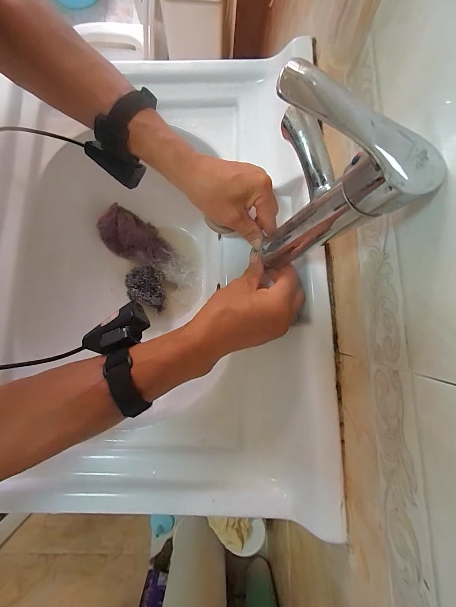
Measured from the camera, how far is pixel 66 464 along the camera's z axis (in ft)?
1.111

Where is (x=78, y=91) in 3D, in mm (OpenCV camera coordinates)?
(-148, -211, 228)

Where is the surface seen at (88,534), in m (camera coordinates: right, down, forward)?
(-0.441, 0.703, 0.917)

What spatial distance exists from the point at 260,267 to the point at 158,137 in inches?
7.26

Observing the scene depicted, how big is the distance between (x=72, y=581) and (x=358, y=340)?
1002 millimetres

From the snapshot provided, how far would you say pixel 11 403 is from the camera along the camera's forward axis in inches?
9.70

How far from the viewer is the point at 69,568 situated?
0.810m

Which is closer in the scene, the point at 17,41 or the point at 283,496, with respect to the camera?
the point at 17,41

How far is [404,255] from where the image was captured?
0.198 meters

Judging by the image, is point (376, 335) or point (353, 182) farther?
point (376, 335)

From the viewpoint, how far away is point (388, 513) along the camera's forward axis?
236 millimetres

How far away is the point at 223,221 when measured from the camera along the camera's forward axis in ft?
1.014

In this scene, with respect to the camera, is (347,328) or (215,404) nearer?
(347,328)

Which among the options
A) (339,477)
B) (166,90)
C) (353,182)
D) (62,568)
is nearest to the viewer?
(353,182)

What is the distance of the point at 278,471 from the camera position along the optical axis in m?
0.339

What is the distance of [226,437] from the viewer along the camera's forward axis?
36.3cm

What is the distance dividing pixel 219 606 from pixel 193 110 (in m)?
0.893

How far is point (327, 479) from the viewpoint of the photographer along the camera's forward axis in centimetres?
31.6

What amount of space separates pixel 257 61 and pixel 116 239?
374mm

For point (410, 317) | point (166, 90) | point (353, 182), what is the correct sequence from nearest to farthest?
1. point (353, 182)
2. point (410, 317)
3. point (166, 90)

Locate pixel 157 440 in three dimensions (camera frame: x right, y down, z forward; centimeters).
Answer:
(-9.2, 16.6, 36.0)

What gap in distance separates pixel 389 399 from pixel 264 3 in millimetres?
781

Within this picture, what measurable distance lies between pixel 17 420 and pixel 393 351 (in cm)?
31.7
